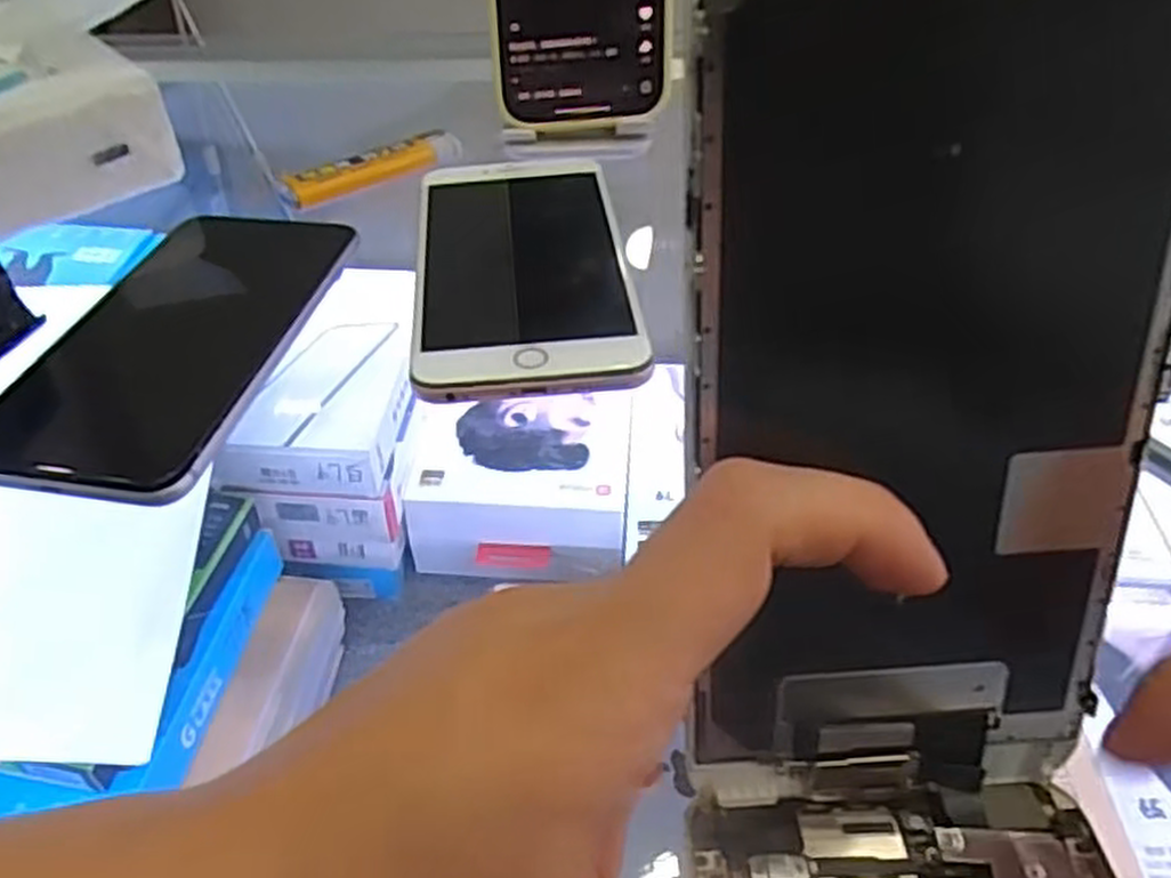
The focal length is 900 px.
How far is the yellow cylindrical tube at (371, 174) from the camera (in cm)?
39.5
